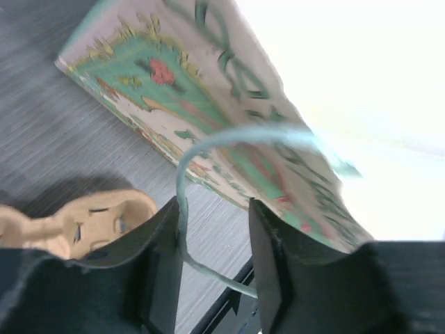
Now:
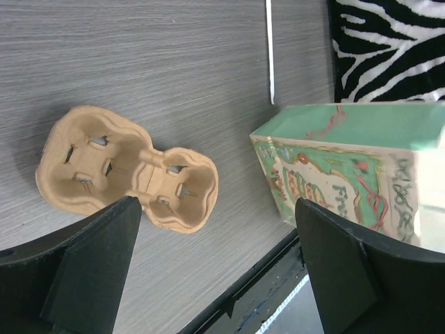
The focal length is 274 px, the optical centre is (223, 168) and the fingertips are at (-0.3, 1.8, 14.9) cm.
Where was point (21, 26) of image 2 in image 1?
out of view
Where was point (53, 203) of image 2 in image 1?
out of view
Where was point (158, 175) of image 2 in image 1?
[65, 240]
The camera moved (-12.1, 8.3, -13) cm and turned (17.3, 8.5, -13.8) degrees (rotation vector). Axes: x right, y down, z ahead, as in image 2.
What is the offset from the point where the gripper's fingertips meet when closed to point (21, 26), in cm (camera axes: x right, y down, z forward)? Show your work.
Match in image 1: out of view, so can't triangulate
Estimated depth ≈ 24.8 cm
Right of the camera ≈ -18.5 cm
Down from the camera ≈ -13.0 cm
From the fingertips = (right, down, depth) − fingertips = (-18.5, -13.0, 24.8) − (-0.3, 1.8, 14.9) = (-18.2, -14.8, 9.9) cm
Between the fingers? no
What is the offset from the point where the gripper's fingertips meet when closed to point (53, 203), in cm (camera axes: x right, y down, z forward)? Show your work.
Match in image 1: out of view, so can't triangulate
Estimated depth ≈ 24.3 cm
Right of the camera ≈ -15.3 cm
Down from the camera ≈ 3.1 cm
From the fingertips = (right, down, depth) − fingertips = (-15.3, 3.1, 24.3) − (-0.3, 1.8, 14.9) = (-15.0, 1.3, 9.4) cm
Between the fingers? no
